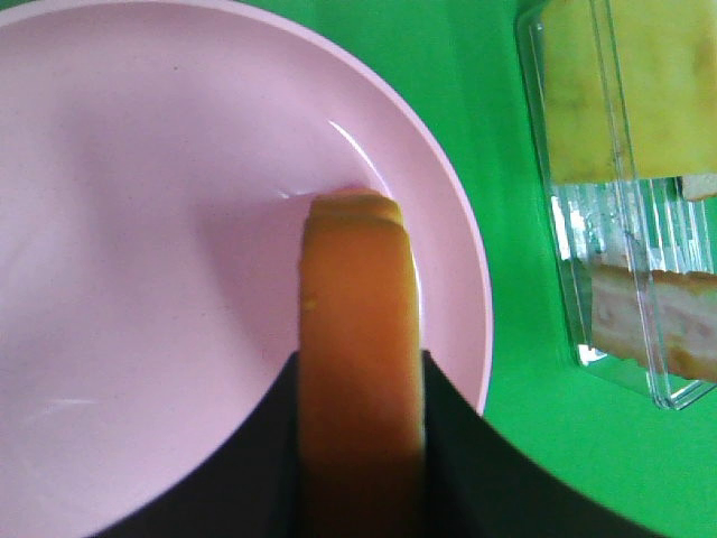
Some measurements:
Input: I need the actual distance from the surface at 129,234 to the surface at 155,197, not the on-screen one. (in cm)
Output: 1.4
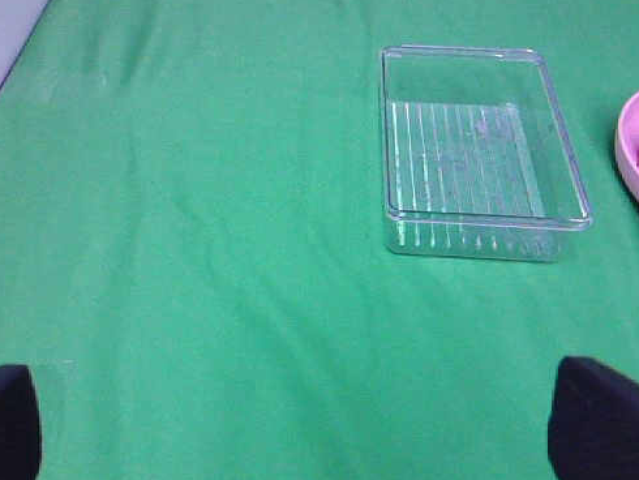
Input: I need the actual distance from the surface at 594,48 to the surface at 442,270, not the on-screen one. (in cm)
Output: 32.6
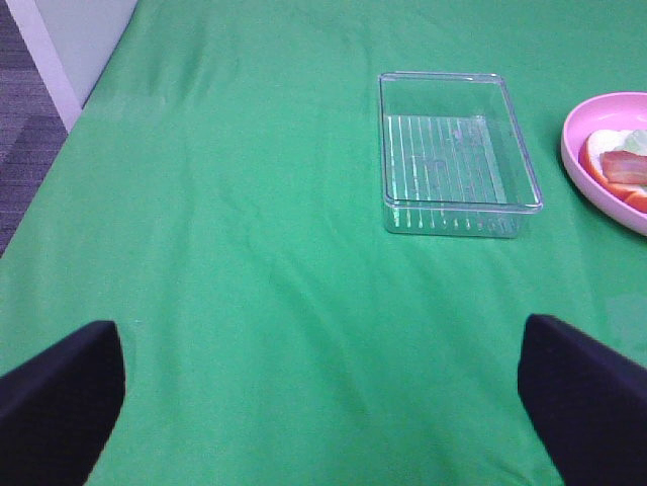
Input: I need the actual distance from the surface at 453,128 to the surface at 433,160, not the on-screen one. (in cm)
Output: 6.1
